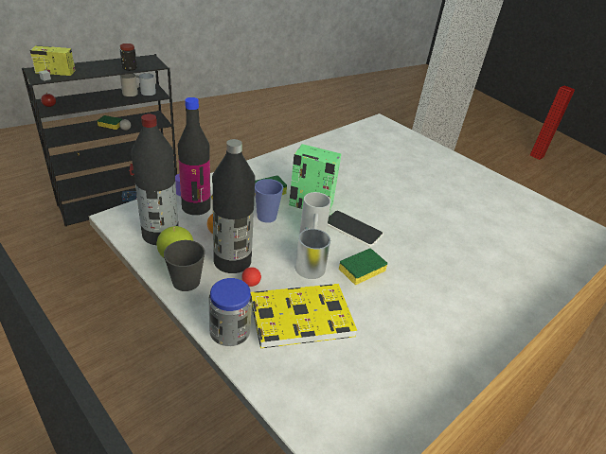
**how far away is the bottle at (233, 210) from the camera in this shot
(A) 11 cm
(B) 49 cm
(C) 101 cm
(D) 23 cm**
(C) 101 cm

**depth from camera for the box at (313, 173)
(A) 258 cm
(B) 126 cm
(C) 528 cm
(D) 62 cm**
(B) 126 cm

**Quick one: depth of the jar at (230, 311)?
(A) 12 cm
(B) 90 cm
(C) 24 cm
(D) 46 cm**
(B) 90 cm

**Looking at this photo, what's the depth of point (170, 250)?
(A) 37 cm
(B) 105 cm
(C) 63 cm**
(B) 105 cm

